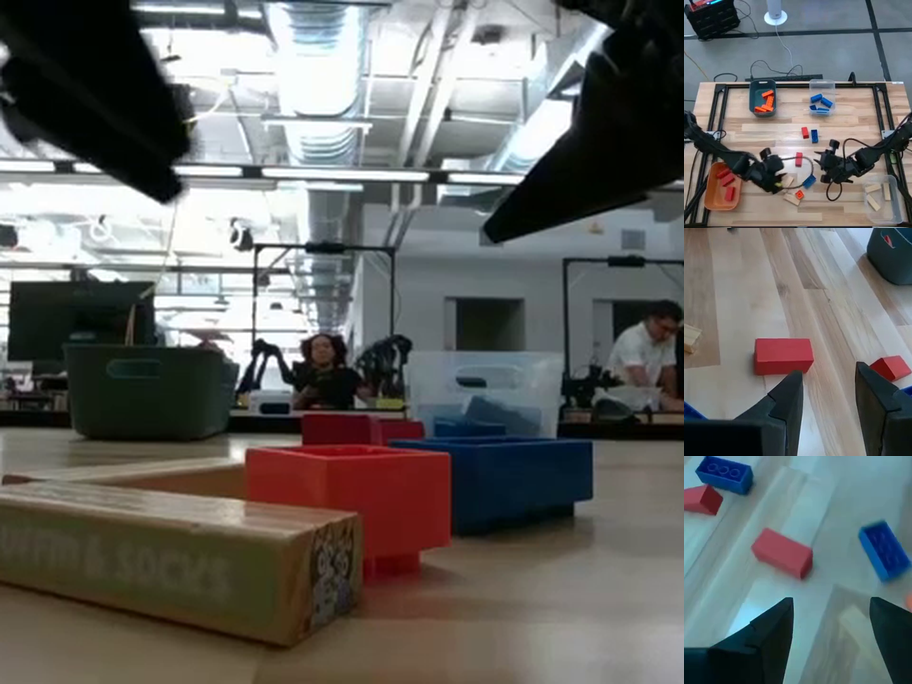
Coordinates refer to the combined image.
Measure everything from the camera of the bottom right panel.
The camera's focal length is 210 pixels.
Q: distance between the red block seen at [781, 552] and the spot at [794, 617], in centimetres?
7 cm or so.

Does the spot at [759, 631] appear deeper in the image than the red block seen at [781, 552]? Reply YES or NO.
NO

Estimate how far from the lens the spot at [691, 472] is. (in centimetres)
Roughly 30 cm.

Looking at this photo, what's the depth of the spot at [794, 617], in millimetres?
Approximately 223 mm.

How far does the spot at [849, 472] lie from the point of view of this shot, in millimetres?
Estimated at 298 mm.

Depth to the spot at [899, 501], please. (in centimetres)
Around 28 cm.

